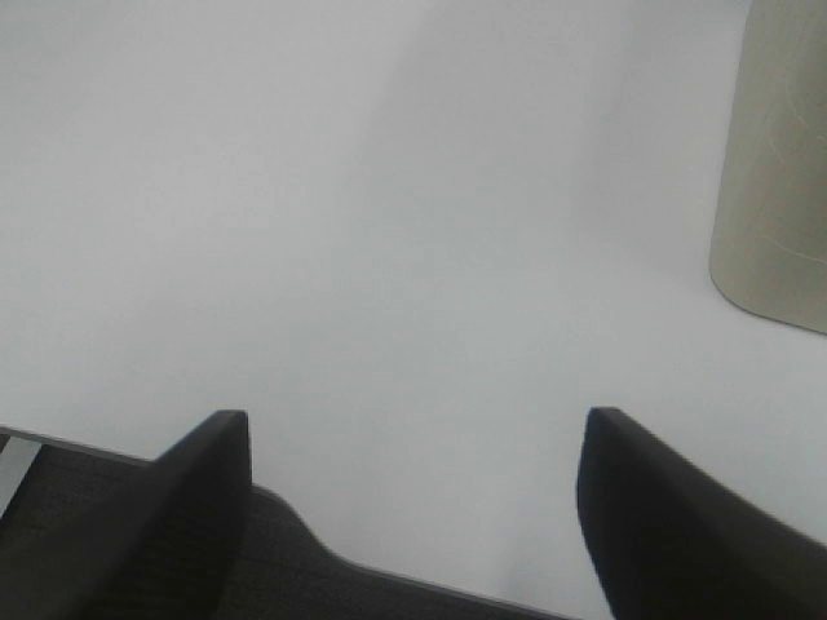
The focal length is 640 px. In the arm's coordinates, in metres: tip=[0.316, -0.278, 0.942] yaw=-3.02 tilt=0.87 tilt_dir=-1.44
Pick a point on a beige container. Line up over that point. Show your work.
Beige container: at (782, 169)
Where the gripper would land: (407, 571)
Error right in the image ≈ 0.167 m
Error up in the image ≈ 0.155 m
Image right, in the arm's axes = (cos(yaw), sin(yaw)) = (cos(-3.02), sin(-3.02)) = (-0.993, -0.121)
Image up, in the arm's axes = (-sin(yaw), cos(yaw)) = (0.121, -0.993)
Move = error right × image right + error up × image up = 0.167 × (-0.993, -0.121) + 0.155 × (0.121, -0.993) = (-0.147, -0.174) m
Goal = tip + move = (0.316, -0.278) + (-0.147, -0.174) = (0.169, -0.452) m
Distance to move = √((-0.147)² + (-0.174)²) = 0.228 m
Already lined up (within 0.02 m)? 0.228 ≥ 0.02, so no
